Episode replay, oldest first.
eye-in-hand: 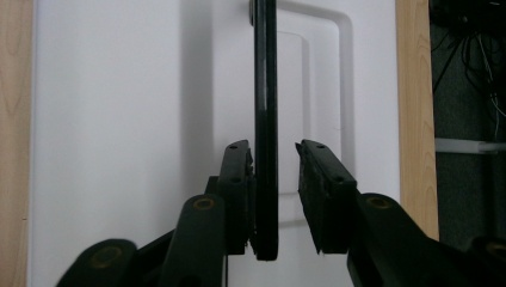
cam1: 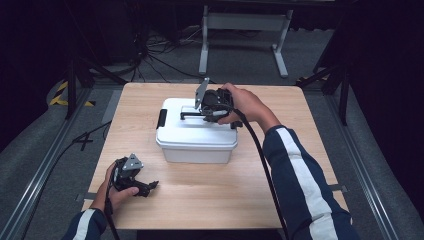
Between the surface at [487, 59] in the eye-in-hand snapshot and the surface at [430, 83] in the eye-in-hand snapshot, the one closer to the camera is the surface at [430, 83] in the eye-in-hand snapshot.
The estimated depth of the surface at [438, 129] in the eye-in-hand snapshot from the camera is 1.2 m.
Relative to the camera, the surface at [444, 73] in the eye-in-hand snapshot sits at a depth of 1.3 m.
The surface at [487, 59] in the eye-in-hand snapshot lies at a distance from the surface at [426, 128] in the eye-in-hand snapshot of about 1.4 m.
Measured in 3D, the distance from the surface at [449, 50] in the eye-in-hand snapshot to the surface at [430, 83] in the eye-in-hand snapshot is 1.2 m.
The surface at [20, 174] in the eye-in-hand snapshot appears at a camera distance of 0.2 m.
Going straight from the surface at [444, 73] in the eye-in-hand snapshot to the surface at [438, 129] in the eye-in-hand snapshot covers 0.3 m.
